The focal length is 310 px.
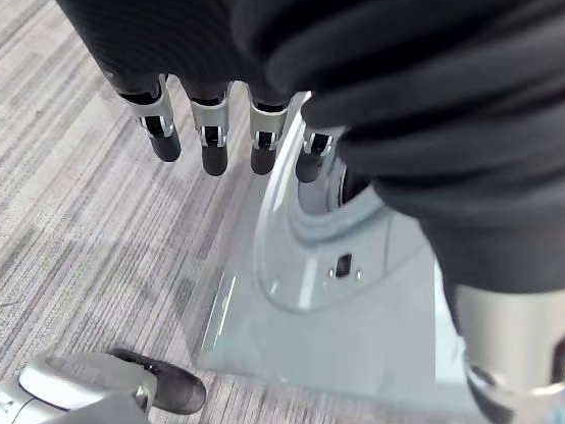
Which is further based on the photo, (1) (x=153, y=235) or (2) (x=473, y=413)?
(1) (x=153, y=235)

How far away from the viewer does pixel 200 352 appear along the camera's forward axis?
0.550 m

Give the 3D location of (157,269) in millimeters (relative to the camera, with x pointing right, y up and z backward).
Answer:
(-238, -109, -577)

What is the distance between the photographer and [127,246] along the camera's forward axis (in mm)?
576

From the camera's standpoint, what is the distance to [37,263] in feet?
1.704

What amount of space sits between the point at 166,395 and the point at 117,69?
542 mm

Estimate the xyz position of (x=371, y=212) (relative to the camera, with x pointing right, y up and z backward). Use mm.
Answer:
(75, 0, -263)

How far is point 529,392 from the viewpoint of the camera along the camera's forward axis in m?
0.071

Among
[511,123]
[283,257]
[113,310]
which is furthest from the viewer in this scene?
[113,310]

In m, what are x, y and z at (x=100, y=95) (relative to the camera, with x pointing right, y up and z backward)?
(-0.407, 0.260, -0.680)

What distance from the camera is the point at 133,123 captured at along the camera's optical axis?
26.62 inches

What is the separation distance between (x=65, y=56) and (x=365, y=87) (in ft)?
2.887

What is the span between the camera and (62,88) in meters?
0.658

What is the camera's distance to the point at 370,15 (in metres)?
0.048

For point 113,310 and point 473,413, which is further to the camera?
point 113,310

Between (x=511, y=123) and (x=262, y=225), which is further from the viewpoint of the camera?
(x=262, y=225)

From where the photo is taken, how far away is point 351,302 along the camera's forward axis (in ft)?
0.779

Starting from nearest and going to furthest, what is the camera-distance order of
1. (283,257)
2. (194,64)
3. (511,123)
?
(511,123)
(194,64)
(283,257)

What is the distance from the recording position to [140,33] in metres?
0.074

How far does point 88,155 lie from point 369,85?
70.7cm

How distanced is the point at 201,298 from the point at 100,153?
14.35 inches

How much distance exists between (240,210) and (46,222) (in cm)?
35.9

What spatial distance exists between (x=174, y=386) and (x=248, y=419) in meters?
0.144
